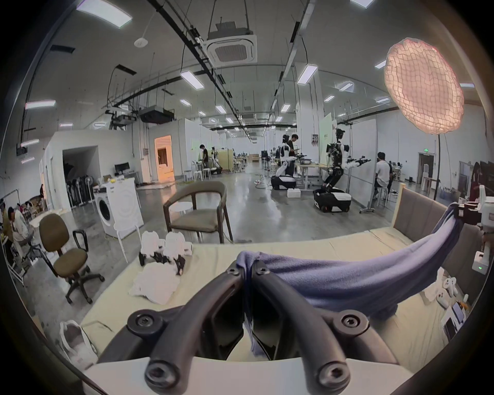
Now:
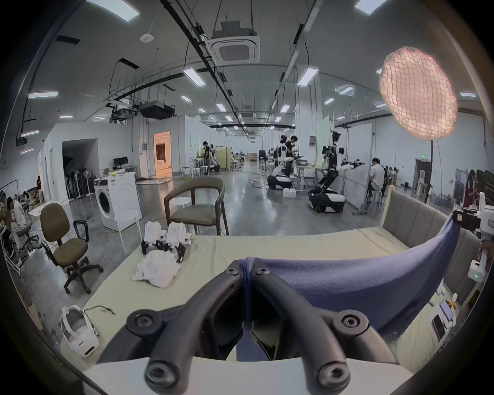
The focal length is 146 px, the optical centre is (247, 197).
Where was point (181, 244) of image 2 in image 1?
[180, 256]
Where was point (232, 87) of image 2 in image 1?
[232, 89]
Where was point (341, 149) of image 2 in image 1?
[346, 146]
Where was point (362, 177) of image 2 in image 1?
[369, 174]
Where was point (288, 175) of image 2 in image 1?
[291, 175]
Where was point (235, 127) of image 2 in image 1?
[236, 129]
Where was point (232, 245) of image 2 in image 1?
[235, 254]
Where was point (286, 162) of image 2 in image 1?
[289, 162]
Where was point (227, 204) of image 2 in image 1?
[230, 208]
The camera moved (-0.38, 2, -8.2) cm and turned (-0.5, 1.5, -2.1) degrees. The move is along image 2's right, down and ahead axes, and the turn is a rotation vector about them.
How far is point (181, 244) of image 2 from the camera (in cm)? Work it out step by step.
In image 1: (180, 256)
Lens distortion: too large to triangulate
Depth: about 77.2 cm
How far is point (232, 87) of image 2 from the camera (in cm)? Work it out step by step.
In image 1: (232, 89)
Lens distortion: too large to triangulate
Depth: about 599.5 cm
